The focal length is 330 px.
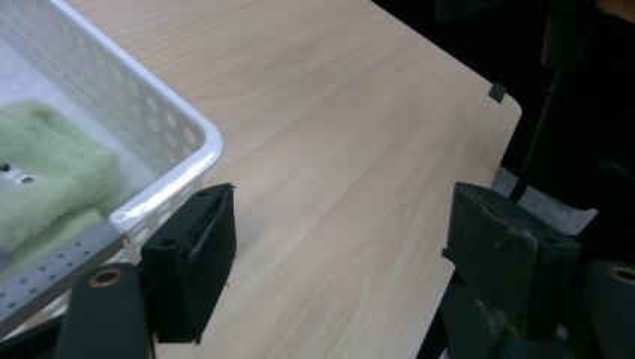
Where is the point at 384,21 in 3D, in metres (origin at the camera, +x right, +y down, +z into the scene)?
(0.099, -0.235, 0.481)

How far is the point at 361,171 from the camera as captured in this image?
29.6 centimetres

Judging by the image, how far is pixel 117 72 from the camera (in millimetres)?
184

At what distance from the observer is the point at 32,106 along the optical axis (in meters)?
0.171

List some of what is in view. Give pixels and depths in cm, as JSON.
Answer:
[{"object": "toy", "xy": [45, 172], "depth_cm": 16.7}]

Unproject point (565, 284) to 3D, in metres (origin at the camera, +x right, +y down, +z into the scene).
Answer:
(0.047, 0.020, 0.061)

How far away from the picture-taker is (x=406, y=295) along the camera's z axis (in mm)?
240

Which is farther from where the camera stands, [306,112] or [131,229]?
[306,112]

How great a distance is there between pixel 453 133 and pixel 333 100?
146mm

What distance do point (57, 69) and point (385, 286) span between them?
0.931ft

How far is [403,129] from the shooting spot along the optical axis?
350 millimetres

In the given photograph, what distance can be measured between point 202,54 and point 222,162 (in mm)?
132

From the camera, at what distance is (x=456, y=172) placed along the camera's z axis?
1.102ft

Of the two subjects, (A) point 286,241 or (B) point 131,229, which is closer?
(B) point 131,229

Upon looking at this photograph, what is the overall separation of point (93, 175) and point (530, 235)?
0.639ft

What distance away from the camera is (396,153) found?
32.5 centimetres

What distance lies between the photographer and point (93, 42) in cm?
18.1

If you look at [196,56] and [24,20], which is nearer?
[24,20]
